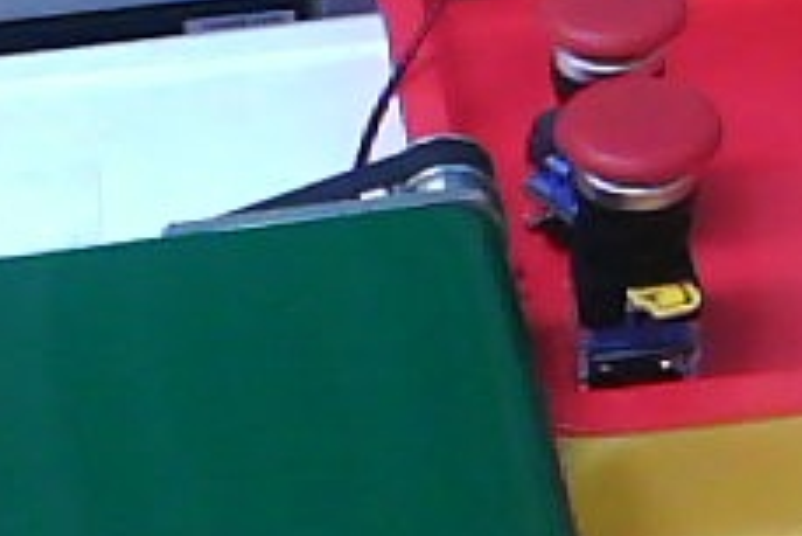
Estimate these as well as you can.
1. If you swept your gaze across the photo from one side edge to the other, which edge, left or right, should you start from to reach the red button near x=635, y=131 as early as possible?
right
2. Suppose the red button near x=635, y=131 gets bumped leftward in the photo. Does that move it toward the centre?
yes
